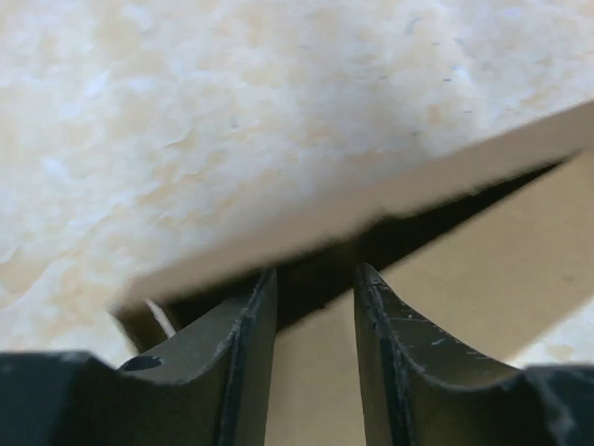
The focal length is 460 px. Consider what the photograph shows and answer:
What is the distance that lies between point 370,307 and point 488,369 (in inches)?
1.63

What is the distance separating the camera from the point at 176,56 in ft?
1.21

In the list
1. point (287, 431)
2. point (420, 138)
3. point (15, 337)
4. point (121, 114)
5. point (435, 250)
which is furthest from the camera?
point (420, 138)

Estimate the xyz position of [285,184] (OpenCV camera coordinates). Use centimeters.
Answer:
(-0.9, -3.0, 37.1)

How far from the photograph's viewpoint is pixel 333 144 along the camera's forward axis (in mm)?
383

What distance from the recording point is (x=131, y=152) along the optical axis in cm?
35.2

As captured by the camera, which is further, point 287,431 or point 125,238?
point 125,238

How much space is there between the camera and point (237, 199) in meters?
0.36

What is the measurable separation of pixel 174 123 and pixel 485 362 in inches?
12.91

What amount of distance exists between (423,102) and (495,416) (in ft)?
1.29

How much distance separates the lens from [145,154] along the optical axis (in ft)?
1.16

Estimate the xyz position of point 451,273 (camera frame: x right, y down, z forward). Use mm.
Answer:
(65, 21, 193)

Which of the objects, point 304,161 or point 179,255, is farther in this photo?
point 304,161

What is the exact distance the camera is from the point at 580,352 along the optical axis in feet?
1.32

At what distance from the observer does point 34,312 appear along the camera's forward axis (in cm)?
32.7

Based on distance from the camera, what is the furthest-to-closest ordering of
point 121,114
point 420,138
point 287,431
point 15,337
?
point 420,138 > point 121,114 > point 15,337 > point 287,431

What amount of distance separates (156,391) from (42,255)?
33.2 cm

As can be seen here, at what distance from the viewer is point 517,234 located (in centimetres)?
20.1

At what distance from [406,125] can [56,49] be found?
0.932 feet

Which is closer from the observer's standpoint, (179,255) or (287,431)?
(287,431)

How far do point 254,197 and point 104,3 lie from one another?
19.1 centimetres

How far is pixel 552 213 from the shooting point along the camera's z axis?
0.674ft

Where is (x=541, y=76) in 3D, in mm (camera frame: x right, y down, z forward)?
(235, -140, 431)
